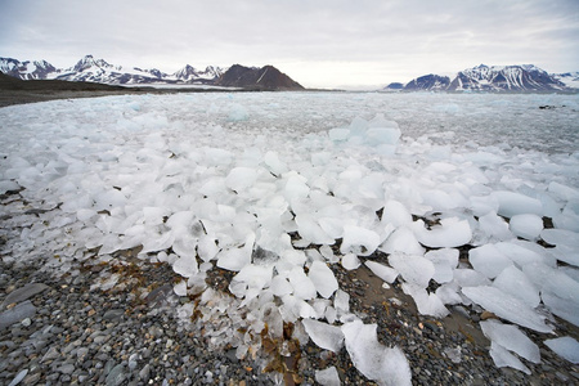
(1) How far off is the glacier ice at pixel (444, 233) from whoever took this picture, in m? Leave out the unit.
Solution: 1.6
(2) the broken ice slab at pixel (323, 279) further than 0.84 m from cam
Solution: yes
(3) Roughly how far is the glacier ice at pixel (444, 233) from the broken ice slab at pixel (323, 279) in the actual scene, in m? Leave out the unit.
Solution: 0.7
(4) Give an estimate of the distance between point (448, 306) and point (578, 301). Give it in m. Leave out the unit.
Solution: 0.7
